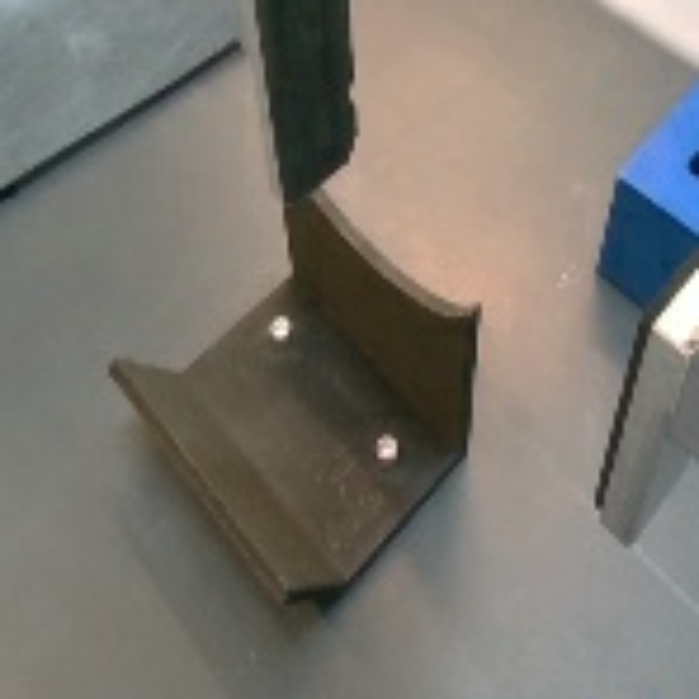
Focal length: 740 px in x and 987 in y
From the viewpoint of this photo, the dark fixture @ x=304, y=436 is 34.2 cm away.
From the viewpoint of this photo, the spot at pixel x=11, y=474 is 35.3 cm away.
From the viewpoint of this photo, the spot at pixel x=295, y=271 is 38.8 cm away.
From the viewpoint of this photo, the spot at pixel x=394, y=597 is 30.6 cm away.
